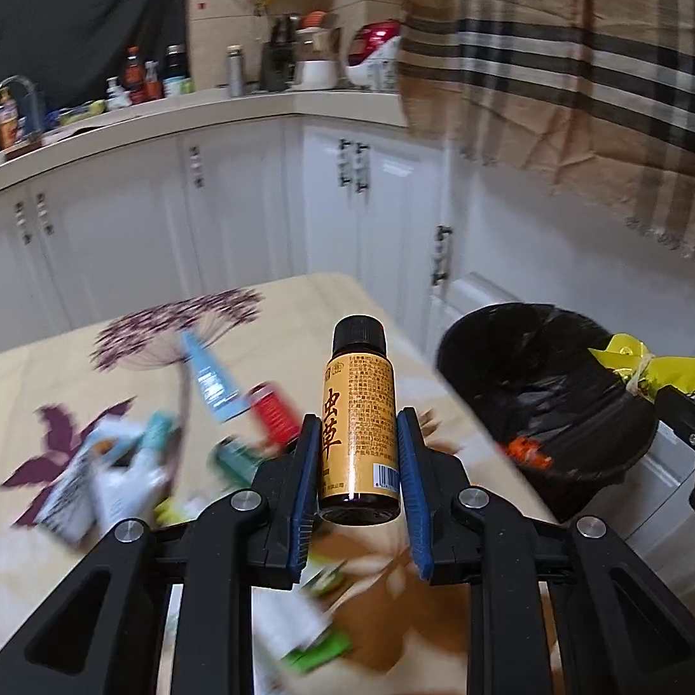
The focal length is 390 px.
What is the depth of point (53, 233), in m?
0.777
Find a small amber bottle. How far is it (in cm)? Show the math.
Location: (358, 405)
Opposite edges: (321, 419), (395, 419)
Size in pixels = 395 − 321 = 74 px
True size ≈ 2.2 cm
Distance = focal length × true size ÷ size in pixels = 390 × 2.2 ÷ 74 = 11.6 cm
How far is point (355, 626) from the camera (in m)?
0.143
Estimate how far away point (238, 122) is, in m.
0.922
